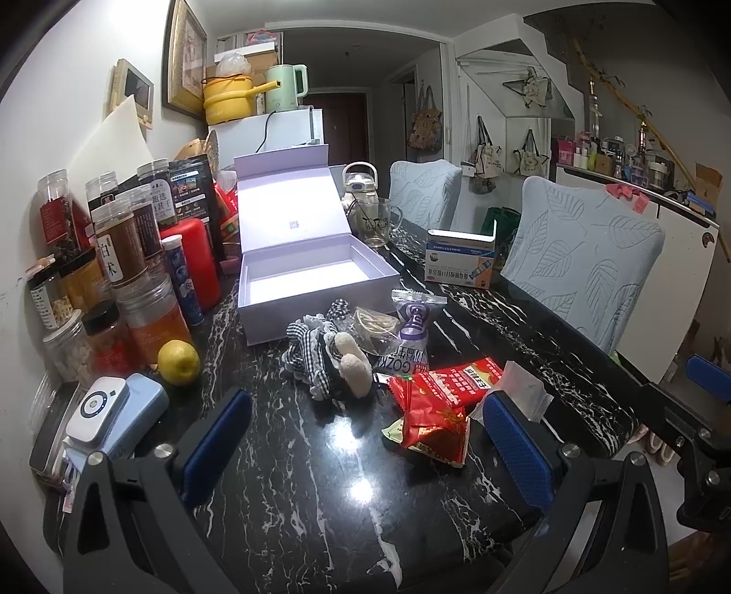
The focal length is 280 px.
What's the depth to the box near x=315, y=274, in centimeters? Approx. 52.0 centimeters.
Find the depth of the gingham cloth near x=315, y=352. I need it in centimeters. Approx. 25.9 centimeters.
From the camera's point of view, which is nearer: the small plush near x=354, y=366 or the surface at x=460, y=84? The small plush near x=354, y=366.
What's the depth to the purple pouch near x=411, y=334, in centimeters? Approx. 28.7 centimeters.
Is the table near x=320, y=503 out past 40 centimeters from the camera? No.
